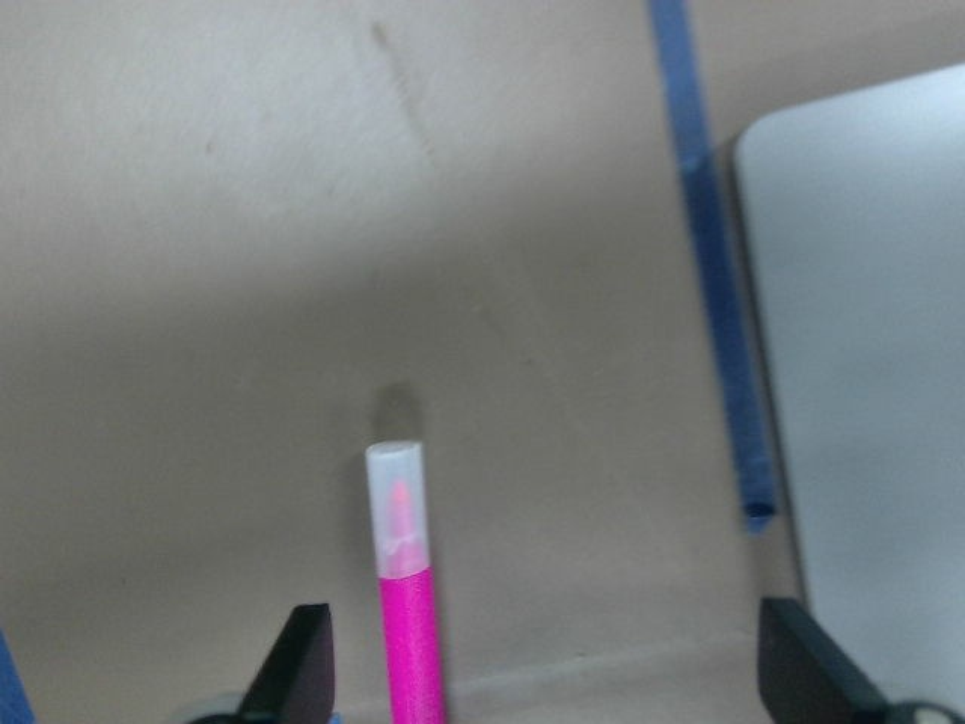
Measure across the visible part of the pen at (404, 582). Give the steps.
Real size ≈ 1.6 cm
Edges: (379, 585), (433, 580)
Size in the image = √((433 - 379)² + (585 - 580)²) = 54 px
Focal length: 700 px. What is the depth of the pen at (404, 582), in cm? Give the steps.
Depth = focal length × real size / size in the image = 700 × 1.6 / 54 = 20.7 cm
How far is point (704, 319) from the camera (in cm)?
19.2
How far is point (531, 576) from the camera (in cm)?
20.7
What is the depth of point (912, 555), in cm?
19.2
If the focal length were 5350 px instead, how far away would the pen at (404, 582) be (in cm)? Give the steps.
Depth = focal length × real size / size in the image = 5350 × 1.6 / 54 = 158.5 cm
